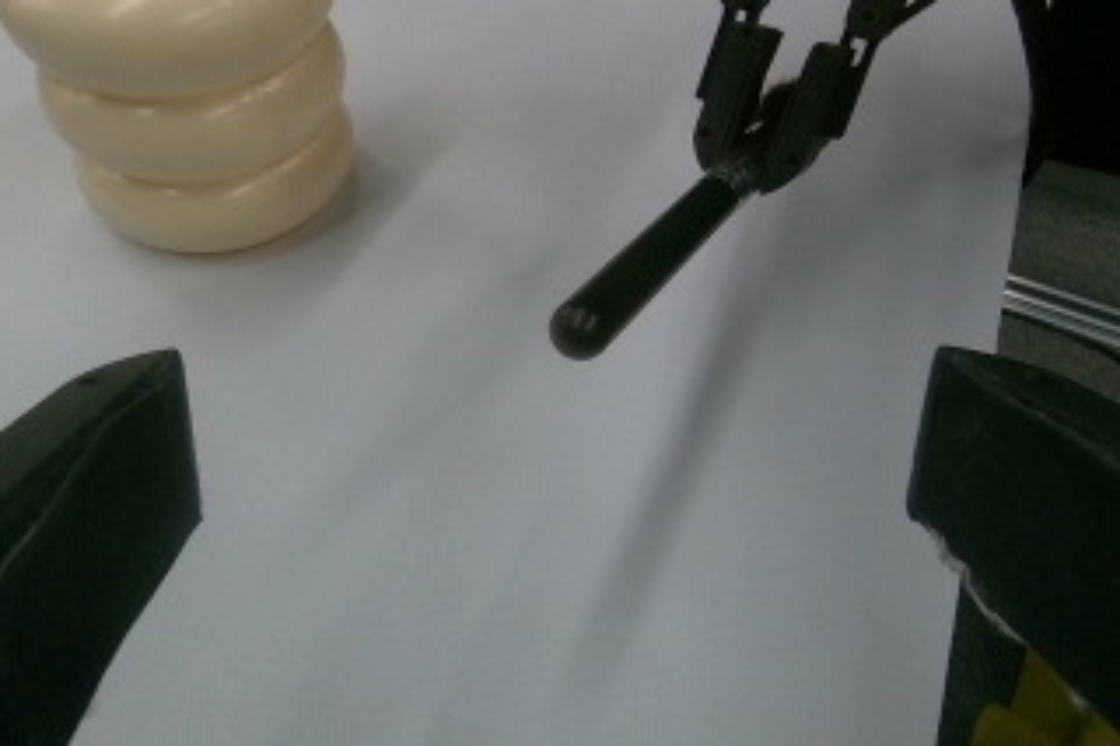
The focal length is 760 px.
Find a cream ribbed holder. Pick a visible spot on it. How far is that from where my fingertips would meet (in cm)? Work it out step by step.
Where the fingertips would meet: at (541, 377), depth ≈ 11.4 cm
Cream ribbed holder: at (183, 54), depth ≈ 21.7 cm
Ahead = object depth − fingertip depth = 21.7 − 11.4 = 10.3 cm
Right of the fingertips ≈ -9.4 cm
Down from the fingertips ≈ -8.6 cm
Distance = √(ahead² + right² + down²) = √(10.3² + (-9.4)² + (-8.6)²) = 16.4 cm
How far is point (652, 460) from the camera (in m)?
0.231
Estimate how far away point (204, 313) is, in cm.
26.3
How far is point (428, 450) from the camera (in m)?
0.231
